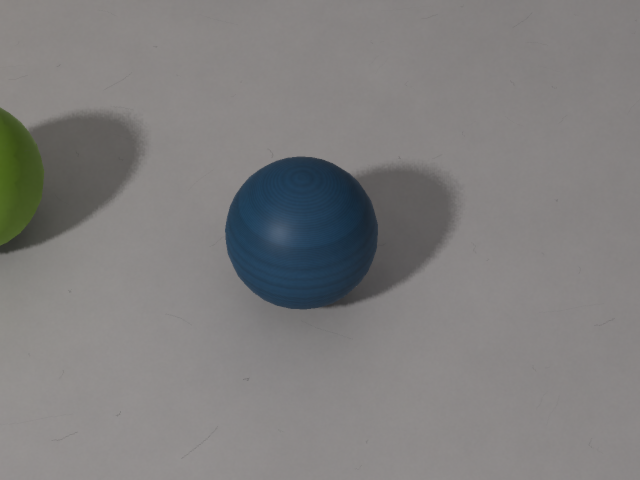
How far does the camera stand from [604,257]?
0.44 m

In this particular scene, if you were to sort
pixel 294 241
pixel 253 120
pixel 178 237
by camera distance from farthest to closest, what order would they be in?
1. pixel 253 120
2. pixel 178 237
3. pixel 294 241

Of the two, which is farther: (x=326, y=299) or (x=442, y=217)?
(x=442, y=217)

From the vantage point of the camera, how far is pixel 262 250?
1.248 feet

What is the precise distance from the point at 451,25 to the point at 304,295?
0.21m

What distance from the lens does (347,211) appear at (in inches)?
15.07

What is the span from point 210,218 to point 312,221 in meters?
0.08

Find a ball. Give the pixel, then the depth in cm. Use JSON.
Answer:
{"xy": [301, 233], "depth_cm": 37.6}

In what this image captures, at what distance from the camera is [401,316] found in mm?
415

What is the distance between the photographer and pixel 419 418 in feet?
1.26

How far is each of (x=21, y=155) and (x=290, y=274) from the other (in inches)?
4.52

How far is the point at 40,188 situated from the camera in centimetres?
42.3

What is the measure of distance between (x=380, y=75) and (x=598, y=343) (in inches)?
6.93

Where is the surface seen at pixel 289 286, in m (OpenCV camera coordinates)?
(-0.011, 0.016, 0.384)

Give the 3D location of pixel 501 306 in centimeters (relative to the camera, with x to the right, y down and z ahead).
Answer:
(7.0, 2.6, 41.9)

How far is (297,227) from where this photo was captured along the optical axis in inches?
14.82

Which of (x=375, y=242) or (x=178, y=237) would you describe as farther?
(x=178, y=237)

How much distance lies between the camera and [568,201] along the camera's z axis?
45.9 centimetres
